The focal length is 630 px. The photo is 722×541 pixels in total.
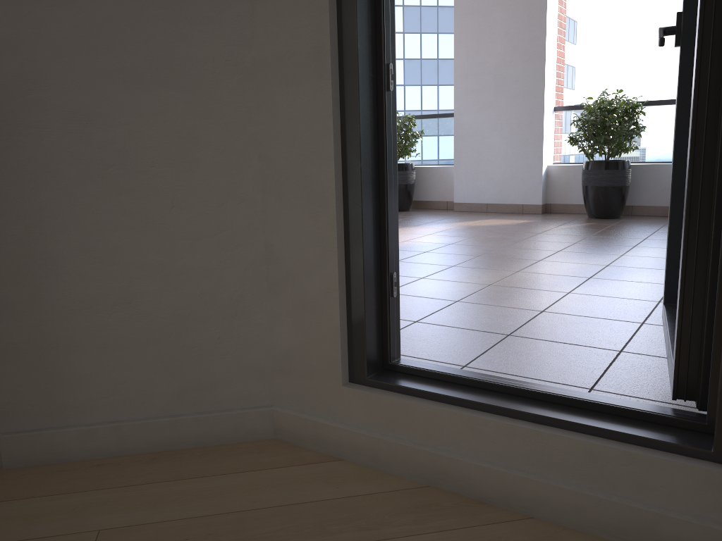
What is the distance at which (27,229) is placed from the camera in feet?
5.15

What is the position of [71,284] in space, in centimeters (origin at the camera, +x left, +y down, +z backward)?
(75, 4, -161)

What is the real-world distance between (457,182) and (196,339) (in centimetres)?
561

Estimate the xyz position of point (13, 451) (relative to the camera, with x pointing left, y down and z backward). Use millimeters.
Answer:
(916, 476, -1646)

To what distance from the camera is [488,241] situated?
15.5ft

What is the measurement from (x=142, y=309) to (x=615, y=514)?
123cm

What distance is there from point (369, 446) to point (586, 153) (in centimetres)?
506

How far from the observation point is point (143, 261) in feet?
5.38

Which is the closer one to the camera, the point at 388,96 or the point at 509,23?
the point at 388,96

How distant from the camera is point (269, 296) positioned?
172 cm

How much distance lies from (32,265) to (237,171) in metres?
0.57

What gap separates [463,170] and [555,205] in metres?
1.06

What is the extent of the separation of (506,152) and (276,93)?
17.7 feet

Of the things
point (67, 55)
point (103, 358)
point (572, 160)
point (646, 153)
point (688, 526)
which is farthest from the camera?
point (572, 160)

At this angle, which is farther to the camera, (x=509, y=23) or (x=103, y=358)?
(x=509, y=23)

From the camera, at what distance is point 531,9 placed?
6219mm

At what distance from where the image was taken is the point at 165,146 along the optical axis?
1598mm

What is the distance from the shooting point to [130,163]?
5.21ft

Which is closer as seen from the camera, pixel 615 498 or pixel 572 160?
pixel 615 498

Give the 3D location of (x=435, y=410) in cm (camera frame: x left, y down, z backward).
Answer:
(-18, 33, -148)

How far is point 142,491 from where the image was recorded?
1.52 metres

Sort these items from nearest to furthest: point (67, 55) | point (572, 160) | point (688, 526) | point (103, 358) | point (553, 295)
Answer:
point (688, 526) → point (67, 55) → point (103, 358) → point (553, 295) → point (572, 160)

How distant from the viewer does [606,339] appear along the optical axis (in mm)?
2286
